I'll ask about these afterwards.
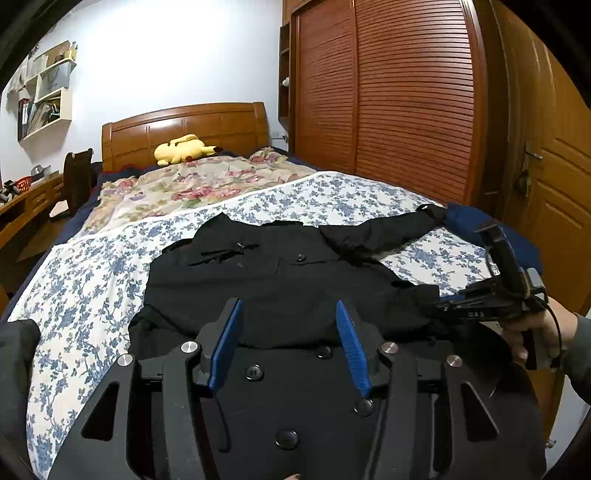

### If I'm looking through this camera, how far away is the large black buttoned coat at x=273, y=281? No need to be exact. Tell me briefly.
The camera is 40 cm from the large black buttoned coat at x=273, y=281.

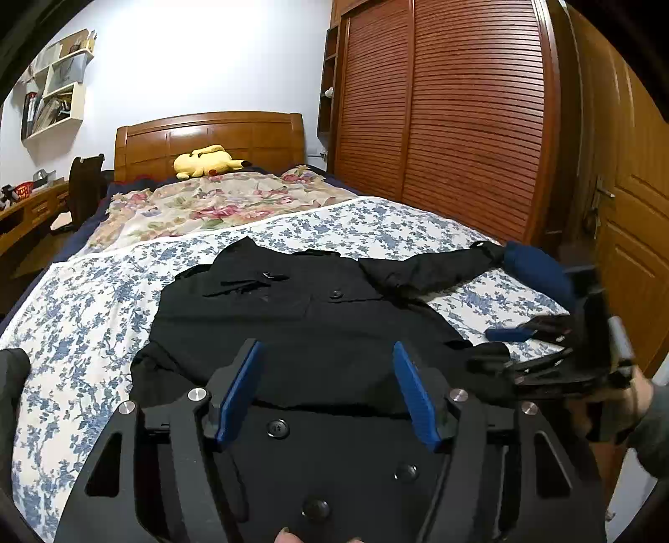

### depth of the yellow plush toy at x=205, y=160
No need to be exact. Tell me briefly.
The camera is 131 cm from the yellow plush toy at x=205, y=160.

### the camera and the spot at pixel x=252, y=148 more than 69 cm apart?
yes

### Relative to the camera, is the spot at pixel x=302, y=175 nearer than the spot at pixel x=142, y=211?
no

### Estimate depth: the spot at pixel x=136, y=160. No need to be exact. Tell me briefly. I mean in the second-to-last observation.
Somewhere near 131 cm.

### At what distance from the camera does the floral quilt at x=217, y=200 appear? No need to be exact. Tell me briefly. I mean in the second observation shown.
105 cm or so.

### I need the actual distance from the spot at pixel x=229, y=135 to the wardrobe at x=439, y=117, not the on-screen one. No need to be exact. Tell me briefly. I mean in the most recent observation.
approx 132 cm

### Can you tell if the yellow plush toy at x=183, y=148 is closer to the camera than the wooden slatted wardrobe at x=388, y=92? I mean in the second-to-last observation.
no

